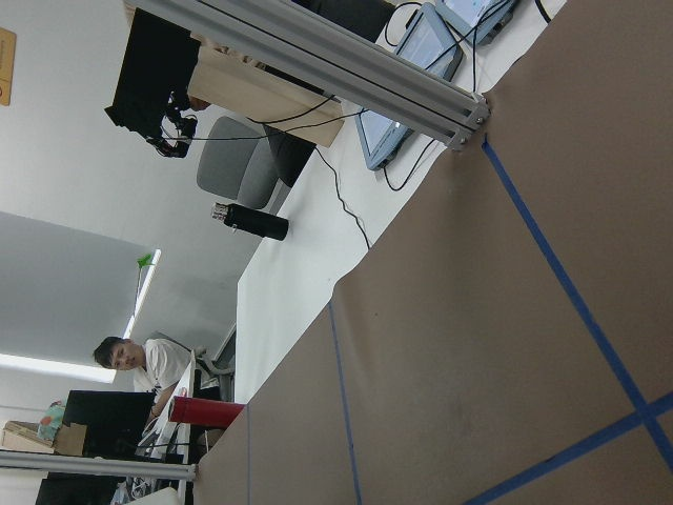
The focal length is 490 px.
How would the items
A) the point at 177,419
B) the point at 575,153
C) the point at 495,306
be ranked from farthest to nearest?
the point at 177,419, the point at 495,306, the point at 575,153

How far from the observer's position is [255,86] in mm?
1201

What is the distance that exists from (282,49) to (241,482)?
0.880 m

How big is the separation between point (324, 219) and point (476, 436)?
82.9cm

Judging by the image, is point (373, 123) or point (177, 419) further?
point (177, 419)

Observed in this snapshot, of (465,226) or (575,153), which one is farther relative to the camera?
(465,226)

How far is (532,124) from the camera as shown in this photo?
52.8cm

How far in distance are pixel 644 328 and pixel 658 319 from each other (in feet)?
0.042

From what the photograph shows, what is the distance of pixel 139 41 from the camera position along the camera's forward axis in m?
1.083

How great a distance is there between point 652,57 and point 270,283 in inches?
47.44

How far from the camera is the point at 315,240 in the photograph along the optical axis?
1.267 m

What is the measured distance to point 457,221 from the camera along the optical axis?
600mm

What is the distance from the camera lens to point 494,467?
0.462 metres

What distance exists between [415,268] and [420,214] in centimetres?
7.9

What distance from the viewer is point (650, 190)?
39.2 cm

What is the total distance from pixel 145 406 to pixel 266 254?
37.38 inches

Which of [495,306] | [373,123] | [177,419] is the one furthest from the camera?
[177,419]

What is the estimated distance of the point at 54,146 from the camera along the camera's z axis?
2671 millimetres

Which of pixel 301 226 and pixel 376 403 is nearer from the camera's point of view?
pixel 376 403

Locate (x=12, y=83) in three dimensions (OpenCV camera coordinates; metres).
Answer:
(-1.616, -0.830, 2.401)

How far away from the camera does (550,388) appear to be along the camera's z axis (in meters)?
0.429

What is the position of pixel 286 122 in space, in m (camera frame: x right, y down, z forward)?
(-0.134, -0.336, 1.273)

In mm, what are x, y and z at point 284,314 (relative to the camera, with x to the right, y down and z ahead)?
(-146, 173, 1332)
